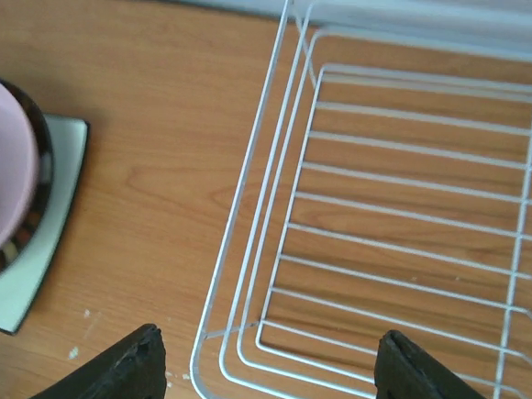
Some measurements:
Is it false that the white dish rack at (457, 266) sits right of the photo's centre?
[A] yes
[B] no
[B] no
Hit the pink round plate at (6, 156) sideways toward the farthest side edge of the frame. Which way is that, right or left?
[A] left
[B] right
[B] right
